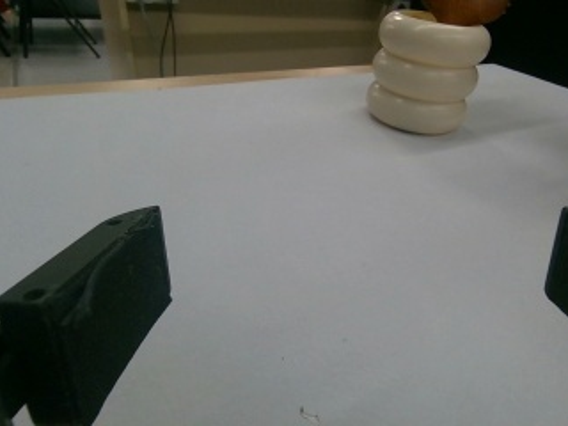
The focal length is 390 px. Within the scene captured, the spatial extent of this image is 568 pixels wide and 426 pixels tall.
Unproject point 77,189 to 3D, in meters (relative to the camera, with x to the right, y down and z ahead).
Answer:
(-0.128, -0.015, 0.251)

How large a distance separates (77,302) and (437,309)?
16.8cm

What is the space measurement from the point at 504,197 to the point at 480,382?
0.572 ft

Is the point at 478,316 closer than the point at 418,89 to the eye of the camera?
Yes

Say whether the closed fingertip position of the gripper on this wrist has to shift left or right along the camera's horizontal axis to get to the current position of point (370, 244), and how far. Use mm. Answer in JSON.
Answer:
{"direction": "right", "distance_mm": 32}

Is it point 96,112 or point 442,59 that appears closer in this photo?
point 442,59

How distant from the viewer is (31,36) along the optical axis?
3.12 metres

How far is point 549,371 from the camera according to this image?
0.16m

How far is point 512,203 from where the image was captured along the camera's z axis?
0.28 m

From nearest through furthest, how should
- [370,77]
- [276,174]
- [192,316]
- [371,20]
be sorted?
[192,316], [276,174], [370,77], [371,20]

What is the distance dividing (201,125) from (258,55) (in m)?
1.41

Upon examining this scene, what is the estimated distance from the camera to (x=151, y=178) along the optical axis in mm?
267

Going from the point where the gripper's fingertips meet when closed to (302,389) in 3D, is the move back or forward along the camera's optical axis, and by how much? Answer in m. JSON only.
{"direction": "forward", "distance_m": 0.040}

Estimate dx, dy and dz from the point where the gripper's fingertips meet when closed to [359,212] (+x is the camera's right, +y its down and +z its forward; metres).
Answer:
(0.031, -0.003, 0.141)

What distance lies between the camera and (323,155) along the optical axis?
12.41 inches

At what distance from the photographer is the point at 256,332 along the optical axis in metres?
0.17

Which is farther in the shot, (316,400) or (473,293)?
(473,293)

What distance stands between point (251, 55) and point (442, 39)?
1422 millimetres

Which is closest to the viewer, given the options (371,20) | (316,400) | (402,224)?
(316,400)

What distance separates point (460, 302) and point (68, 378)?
7.09 inches

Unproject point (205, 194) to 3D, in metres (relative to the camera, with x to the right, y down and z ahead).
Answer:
(-0.051, -0.012, 0.257)

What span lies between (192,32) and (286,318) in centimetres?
154.2

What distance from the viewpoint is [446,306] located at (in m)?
0.19

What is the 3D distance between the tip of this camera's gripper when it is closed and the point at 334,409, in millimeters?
79

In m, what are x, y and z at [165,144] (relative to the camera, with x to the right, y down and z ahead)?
(-0.091, -0.053, 0.309)

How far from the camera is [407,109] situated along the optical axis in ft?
1.17

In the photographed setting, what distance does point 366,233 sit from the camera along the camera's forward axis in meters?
0.23
